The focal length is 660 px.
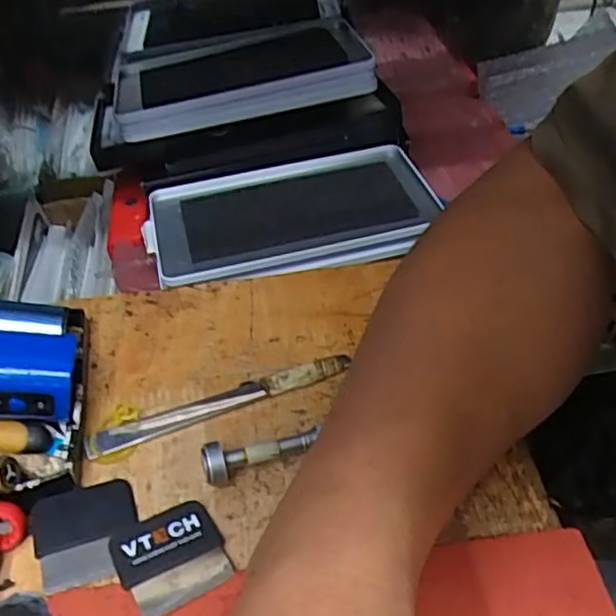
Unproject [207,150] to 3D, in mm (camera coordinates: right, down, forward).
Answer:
(-67, -106, 443)

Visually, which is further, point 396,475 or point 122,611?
point 122,611

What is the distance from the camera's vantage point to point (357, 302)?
0.357 metres

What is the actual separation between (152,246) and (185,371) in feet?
0.378

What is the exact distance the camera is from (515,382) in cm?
25.3

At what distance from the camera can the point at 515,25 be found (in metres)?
0.689

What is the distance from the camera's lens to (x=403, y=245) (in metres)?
0.413

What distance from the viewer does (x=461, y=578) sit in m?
0.241

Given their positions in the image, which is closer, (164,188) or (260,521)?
(260,521)

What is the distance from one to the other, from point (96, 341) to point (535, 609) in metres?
0.238

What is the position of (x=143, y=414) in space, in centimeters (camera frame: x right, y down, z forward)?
(-7.6, 5.0, 30.7)

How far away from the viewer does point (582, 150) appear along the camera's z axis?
0.961 ft

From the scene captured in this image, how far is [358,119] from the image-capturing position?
0.459 meters

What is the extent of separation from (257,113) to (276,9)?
165 mm

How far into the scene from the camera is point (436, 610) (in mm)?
234

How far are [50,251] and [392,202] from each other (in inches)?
11.20

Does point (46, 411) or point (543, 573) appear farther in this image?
point (46, 411)

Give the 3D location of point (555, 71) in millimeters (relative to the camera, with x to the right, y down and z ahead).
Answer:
(204, -195, 544)

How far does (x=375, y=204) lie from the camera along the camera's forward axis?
42.9 cm

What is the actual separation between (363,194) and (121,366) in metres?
0.198

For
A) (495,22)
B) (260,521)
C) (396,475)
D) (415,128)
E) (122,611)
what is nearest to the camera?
(396,475)

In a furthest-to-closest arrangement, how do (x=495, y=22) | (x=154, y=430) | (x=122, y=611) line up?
1. (x=495, y=22)
2. (x=154, y=430)
3. (x=122, y=611)

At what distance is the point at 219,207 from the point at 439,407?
0.848 feet
